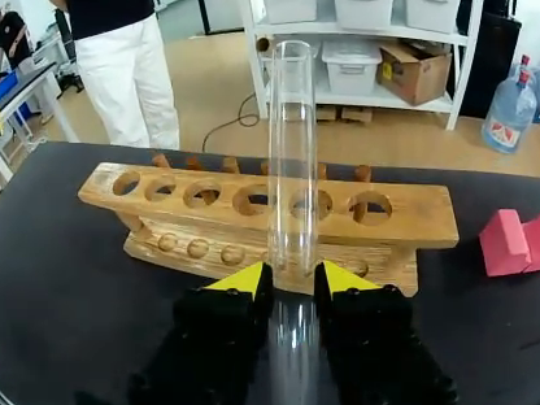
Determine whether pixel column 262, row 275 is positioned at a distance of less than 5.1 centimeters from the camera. no
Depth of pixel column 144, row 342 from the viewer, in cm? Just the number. 18.0
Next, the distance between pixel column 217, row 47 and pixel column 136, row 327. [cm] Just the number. 300.2
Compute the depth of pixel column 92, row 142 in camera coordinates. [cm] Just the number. 184.5
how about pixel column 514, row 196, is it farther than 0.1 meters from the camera yes
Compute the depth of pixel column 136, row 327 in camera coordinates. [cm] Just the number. 18.8
